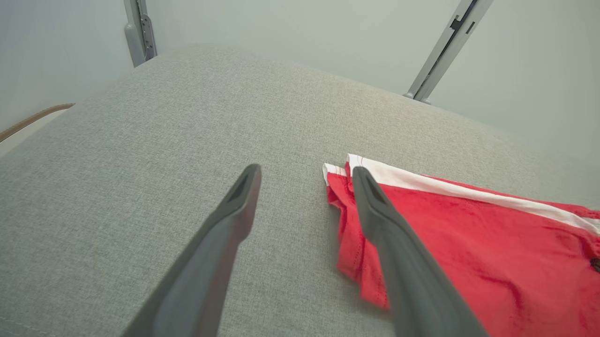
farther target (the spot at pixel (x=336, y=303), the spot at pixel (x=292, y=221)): the spot at pixel (x=292, y=221)
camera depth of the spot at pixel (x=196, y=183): 0.216 m
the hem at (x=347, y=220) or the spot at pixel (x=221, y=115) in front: the hem at (x=347, y=220)
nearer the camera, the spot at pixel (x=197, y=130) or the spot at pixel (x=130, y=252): the spot at pixel (x=130, y=252)
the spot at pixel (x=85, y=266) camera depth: 0.158 m
